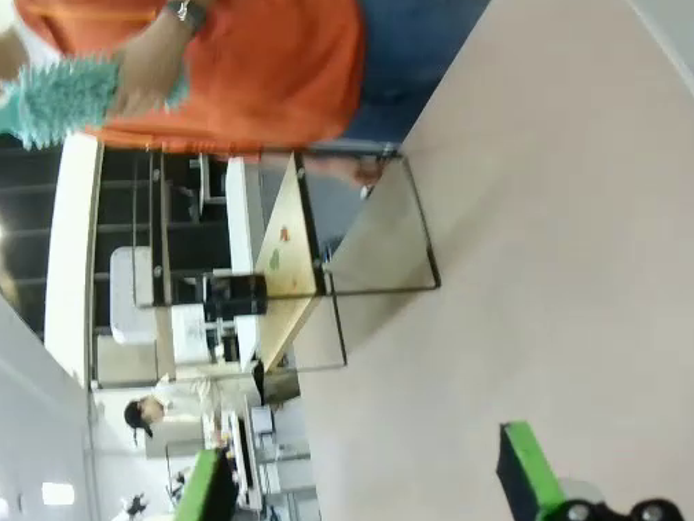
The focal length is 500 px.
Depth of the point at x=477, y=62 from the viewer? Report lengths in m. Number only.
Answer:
0.51
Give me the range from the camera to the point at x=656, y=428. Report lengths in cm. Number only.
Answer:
30
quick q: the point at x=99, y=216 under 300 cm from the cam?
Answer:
No.
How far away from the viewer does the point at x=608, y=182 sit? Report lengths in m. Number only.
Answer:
0.35
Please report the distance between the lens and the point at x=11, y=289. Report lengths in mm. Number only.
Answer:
5059
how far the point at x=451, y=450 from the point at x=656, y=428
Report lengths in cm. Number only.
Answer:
32
